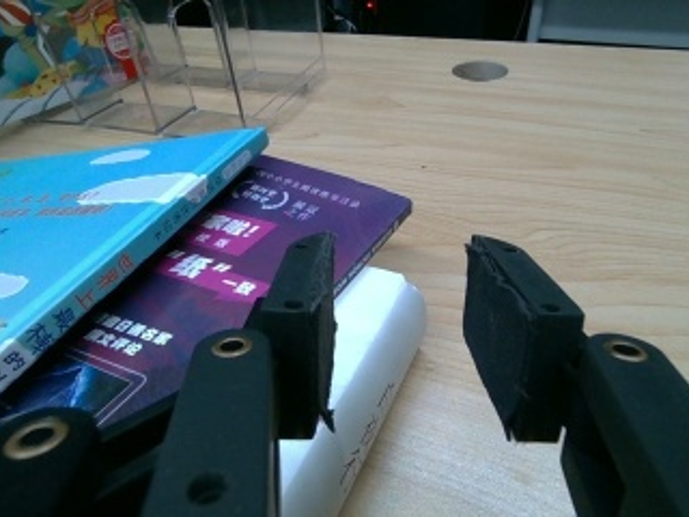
Input: From the purple book at column 231, row 268, how far is the spot at pixel column 250, row 263? [m] Just the number.
Output: 0.007
Input: How far is the purple book at column 231, row 268 from me, looking through this camera? [m] Just the number.
Output: 0.175
Input: distance camera the spot at pixel column 507, row 85
[m] Just the number.
Output: 0.393
Input: What's the range from the camera to the spot at pixel column 685, row 110? [m] Just the number.
Output: 0.332
Input: Depth reading at the spot at pixel column 250, row 263? [m] Just the number.
Output: 0.176
Input: Tell me the distance between the camera and the spot at pixel column 489, row 296. [m] Just the number.
Output: 0.091
